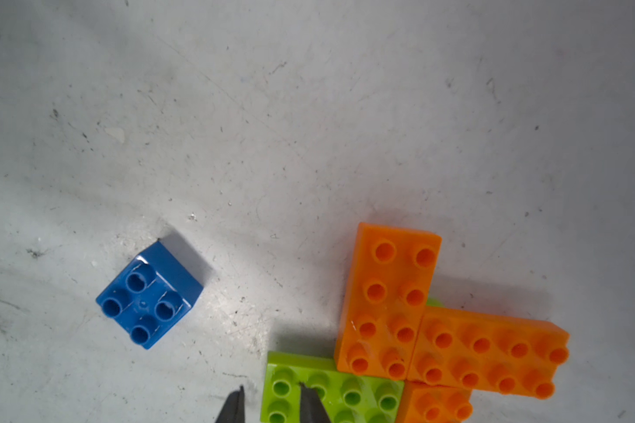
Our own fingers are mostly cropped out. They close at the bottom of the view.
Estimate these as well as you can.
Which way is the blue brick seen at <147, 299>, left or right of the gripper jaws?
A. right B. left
B
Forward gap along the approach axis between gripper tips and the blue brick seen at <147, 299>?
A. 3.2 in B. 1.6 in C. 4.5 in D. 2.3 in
B
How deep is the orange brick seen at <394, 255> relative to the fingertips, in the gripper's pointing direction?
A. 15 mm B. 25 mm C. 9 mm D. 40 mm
D
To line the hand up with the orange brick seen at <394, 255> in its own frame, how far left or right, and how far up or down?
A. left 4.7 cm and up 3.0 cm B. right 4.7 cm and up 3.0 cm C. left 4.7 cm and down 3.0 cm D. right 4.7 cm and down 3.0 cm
B
